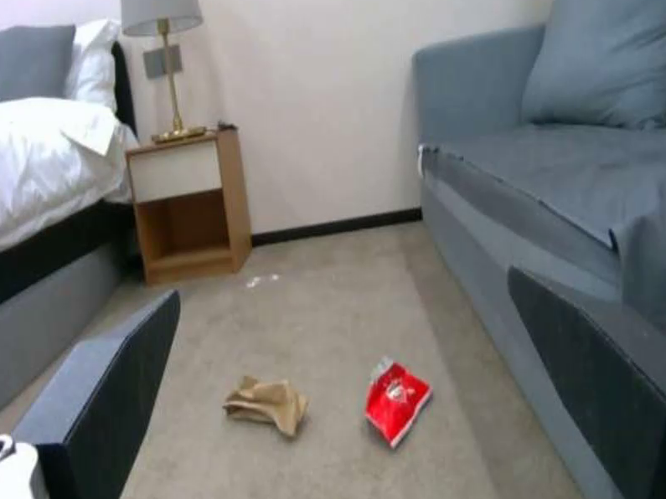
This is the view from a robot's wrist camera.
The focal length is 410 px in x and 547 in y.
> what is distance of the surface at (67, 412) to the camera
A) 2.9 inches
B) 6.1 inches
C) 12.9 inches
A
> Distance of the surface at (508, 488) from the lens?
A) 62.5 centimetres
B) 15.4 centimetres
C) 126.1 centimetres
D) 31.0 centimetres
A
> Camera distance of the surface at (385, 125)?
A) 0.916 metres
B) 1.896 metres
B
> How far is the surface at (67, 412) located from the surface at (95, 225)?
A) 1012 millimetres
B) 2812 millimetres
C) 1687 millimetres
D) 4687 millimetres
C
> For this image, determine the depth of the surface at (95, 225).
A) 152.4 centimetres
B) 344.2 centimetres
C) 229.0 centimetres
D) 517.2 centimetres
A
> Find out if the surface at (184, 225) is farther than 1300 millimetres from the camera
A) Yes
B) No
A
